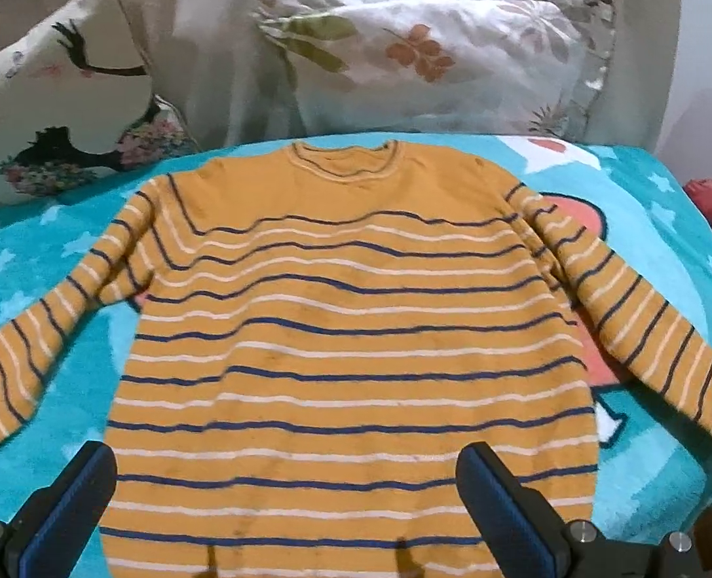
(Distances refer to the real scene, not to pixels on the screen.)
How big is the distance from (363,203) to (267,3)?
0.27 meters

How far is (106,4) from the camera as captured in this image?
27.8 centimetres

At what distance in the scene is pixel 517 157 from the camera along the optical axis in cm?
50.3

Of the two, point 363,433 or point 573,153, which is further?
point 573,153

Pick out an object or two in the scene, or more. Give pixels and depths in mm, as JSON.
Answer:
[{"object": "turquoise star-patterned blanket", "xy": [10, 307], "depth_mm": 334}]

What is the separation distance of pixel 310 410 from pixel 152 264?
8.53 inches

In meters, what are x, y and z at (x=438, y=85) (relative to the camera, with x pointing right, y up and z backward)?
(0.115, 0.263, -0.471)

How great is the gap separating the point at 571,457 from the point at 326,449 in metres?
0.18

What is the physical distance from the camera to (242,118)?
525 millimetres

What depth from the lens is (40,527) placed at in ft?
0.17

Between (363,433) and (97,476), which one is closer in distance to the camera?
(97,476)

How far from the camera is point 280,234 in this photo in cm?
37.1

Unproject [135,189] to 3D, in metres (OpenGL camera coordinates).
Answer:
(-0.280, 0.137, -0.458)

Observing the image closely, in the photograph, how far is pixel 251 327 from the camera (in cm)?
30.2

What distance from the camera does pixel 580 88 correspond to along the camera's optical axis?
482 mm

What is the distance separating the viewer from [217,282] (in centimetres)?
34.2

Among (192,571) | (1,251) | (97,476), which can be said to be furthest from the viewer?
(1,251)

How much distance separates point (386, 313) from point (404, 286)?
3.2 centimetres
